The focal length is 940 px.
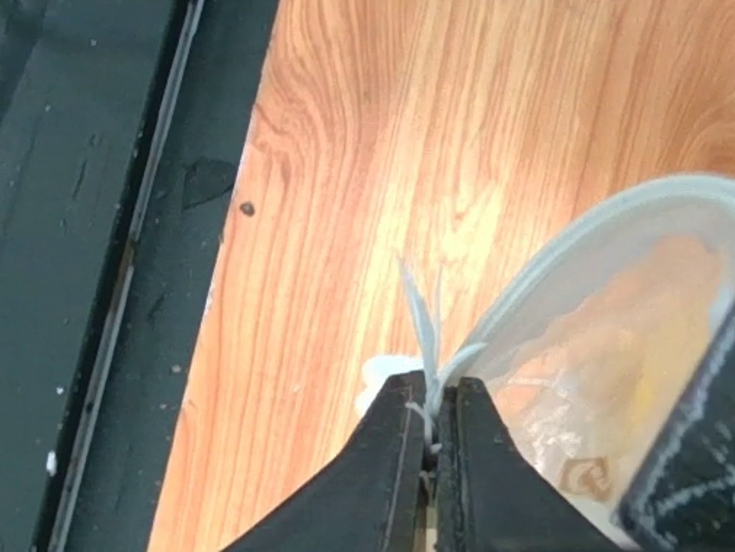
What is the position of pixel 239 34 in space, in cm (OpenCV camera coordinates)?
(-4.7, -8.9, 35.3)

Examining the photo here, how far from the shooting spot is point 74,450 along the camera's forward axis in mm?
331

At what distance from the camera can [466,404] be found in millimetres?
130

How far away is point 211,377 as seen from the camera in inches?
12.68

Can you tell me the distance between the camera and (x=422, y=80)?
1.079 feet

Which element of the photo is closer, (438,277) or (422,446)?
(422,446)

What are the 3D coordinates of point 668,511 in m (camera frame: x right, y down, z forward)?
(0.023, 0.018, 0.068)

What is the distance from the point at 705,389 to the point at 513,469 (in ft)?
0.13

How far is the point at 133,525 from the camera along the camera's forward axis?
0.32 meters

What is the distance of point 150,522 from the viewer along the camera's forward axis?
0.32 m

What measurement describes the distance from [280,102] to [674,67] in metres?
0.14

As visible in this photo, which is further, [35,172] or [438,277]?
[35,172]

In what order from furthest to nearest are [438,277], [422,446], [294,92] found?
[294,92] → [438,277] → [422,446]

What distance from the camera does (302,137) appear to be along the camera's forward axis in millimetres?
334

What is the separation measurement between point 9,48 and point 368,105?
0.14 m

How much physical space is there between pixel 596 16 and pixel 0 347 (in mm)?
238

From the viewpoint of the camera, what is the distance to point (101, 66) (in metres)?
0.35

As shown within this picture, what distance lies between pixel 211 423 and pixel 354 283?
0.220ft

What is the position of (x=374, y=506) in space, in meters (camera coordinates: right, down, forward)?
(0.001, 0.023, 0.094)

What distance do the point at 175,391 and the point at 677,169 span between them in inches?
7.33

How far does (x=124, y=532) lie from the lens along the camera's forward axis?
0.32m

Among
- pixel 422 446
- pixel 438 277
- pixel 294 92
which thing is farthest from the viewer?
pixel 294 92

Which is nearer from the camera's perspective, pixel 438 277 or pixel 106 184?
pixel 438 277
